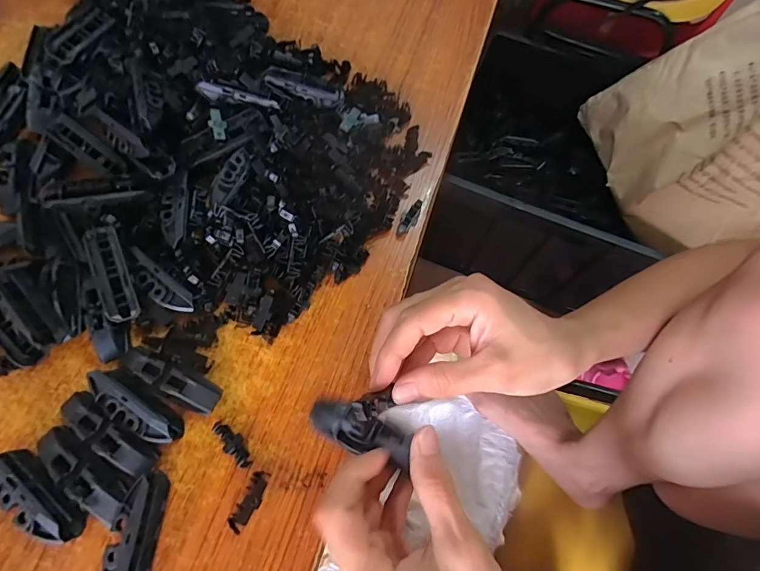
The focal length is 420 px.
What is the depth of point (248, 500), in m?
0.26
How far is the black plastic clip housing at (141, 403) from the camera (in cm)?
27.5
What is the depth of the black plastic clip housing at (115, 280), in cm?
29.9
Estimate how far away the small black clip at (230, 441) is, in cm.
27.6
